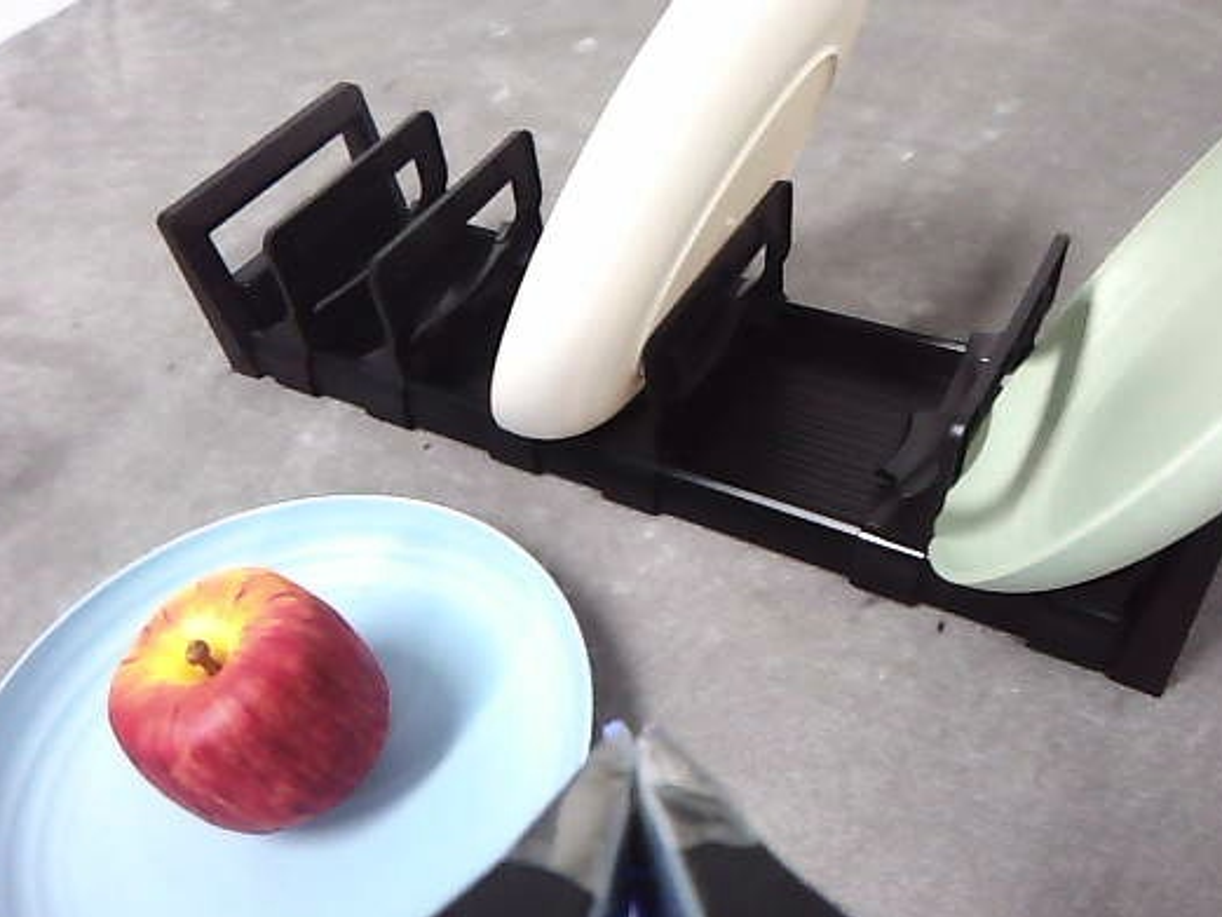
### What would you say the width of the apple at (247, 695) is? Round it.
7 centimeters.

### Which is closest to the camera between the apple at (247, 695) and the plate at (465, 681)?
The apple.

